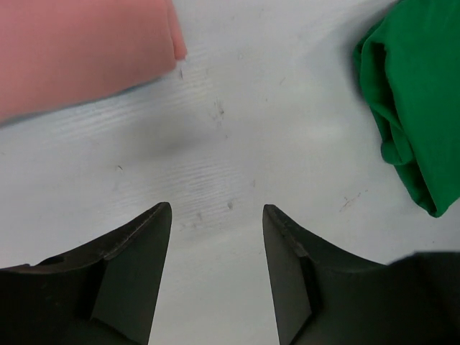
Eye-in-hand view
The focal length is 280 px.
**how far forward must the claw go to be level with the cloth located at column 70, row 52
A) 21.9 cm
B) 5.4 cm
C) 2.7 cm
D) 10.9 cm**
B

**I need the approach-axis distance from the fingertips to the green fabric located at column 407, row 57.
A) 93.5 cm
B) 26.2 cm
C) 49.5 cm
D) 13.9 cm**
D

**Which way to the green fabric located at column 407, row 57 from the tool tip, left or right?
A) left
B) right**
B

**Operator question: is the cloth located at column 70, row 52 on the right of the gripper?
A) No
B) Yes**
A

